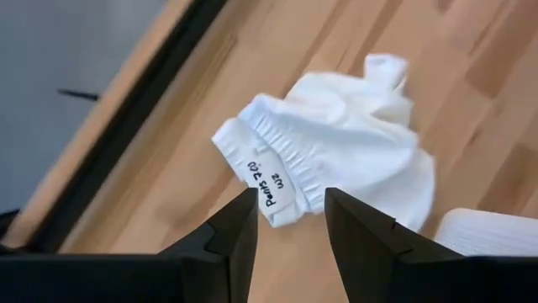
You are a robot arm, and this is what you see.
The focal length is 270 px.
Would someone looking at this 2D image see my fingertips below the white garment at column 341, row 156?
Yes.
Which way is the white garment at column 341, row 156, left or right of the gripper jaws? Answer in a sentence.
Aligning the TCP with the white garment at column 341, row 156 requires a shift to the right.
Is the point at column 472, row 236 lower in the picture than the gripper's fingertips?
Yes.
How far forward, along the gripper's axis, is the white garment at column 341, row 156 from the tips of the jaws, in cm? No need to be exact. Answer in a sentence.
For the fingertips to be even with the white garment at column 341, row 156, the arm must advance 12 centimeters.
